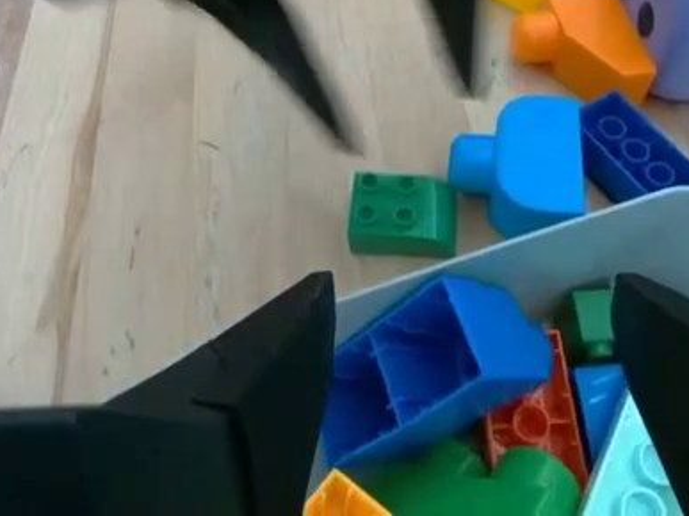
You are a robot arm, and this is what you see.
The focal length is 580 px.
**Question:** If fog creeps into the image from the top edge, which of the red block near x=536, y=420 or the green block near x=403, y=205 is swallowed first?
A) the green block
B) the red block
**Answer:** A)

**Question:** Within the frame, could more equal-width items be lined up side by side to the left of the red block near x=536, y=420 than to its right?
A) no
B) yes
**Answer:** B)

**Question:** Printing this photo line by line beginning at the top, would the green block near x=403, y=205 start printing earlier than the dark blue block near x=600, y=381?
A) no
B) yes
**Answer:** B)

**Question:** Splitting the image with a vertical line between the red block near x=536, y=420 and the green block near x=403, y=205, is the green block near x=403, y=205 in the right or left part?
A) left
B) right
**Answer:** A)

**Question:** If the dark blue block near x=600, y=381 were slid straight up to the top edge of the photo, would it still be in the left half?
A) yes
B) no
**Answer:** B)

